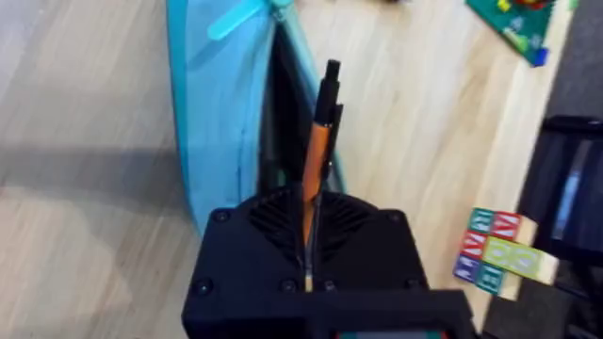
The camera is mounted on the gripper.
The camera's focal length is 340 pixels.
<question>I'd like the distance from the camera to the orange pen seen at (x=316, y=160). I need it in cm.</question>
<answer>About 17.6 centimetres.</answer>
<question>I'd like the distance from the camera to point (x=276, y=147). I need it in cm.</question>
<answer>About 25.5 centimetres.</answer>
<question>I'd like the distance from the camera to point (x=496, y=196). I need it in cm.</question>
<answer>About 45.2 centimetres.</answer>
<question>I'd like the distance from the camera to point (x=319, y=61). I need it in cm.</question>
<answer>About 31.0 centimetres.</answer>
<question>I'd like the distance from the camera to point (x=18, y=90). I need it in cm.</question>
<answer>About 20.9 centimetres.</answer>
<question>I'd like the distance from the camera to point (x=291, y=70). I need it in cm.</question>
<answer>About 20.5 centimetres.</answer>
